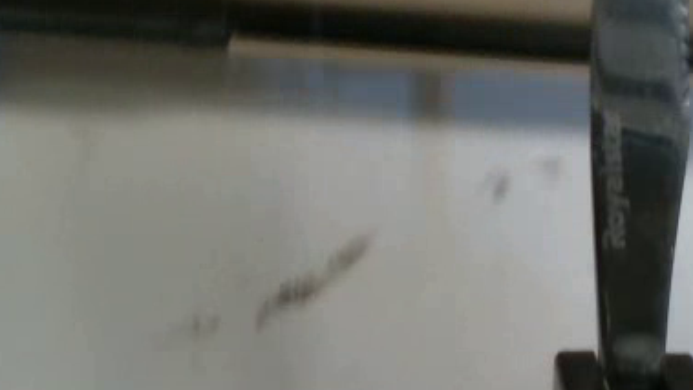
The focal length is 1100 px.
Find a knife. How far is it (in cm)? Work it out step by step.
Pixel: (639, 105)
Endpoints: (591, 112), (688, 112)
Apparent size = 688 − 591 = 97 px
Real size ≈ 1.4 cm
Depth = focal length × real size ÷ apparent size = 1100 × 1.4 ÷ 97 = 15.9 cm
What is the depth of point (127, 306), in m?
0.369
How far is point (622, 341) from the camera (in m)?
0.172
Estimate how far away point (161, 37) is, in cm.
32.4
